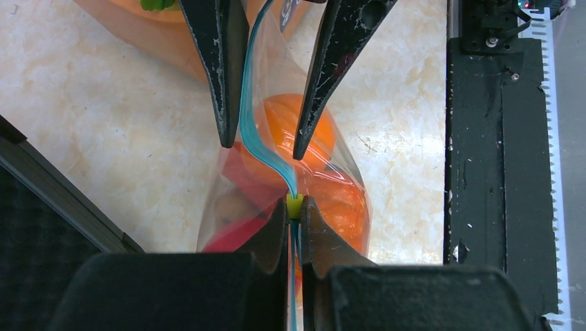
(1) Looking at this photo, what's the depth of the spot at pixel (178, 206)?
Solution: 355 mm.
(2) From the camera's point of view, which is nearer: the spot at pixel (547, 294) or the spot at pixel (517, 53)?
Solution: The spot at pixel (547, 294).
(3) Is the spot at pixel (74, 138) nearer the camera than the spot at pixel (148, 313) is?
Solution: No.
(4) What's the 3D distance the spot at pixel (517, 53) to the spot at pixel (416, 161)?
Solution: 196 mm.
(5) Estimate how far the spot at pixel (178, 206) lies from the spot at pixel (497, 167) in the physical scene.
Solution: 383 mm.
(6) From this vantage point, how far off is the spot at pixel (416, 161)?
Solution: 360 mm.
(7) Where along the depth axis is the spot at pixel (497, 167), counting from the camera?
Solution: 353 mm.
